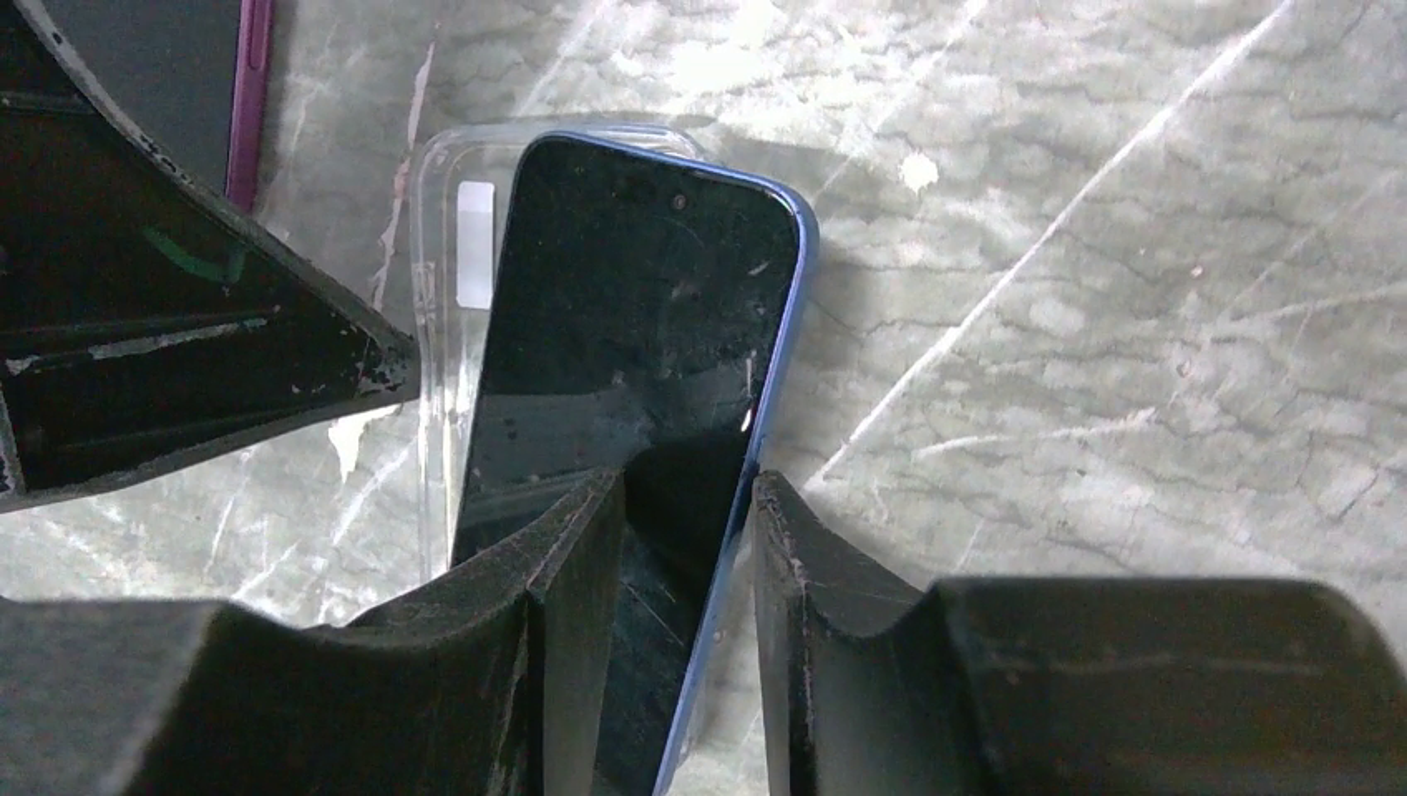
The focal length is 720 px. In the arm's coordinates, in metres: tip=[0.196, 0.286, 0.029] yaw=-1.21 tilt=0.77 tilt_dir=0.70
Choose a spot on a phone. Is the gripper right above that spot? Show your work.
Phone: at (657, 252)
Where the gripper would land: (688, 485)
Error right in the image: about -0.007 m
Error up in the image: about 0.047 m
Image right, in the arm's axes = (cos(yaw), sin(yaw)) = (cos(-1.21), sin(-1.21)) = (0.353, -0.936)
Image up, in the arm's axes = (-sin(yaw), cos(yaw)) = (0.936, 0.353)
Move = error right * image right + error up * image up = -0.007 * (0.353, -0.936) + 0.047 * (0.936, 0.353) = (0.042, 0.023) m
New position = tip + move = (0.196, 0.286) + (0.042, 0.023) = (0.238, 0.309) m
Length of the move = sqrt(0.042^2 + 0.023^2) = 0.048 m
Lined up (within 0.02 m)? 0.048 >= 0.02, so no
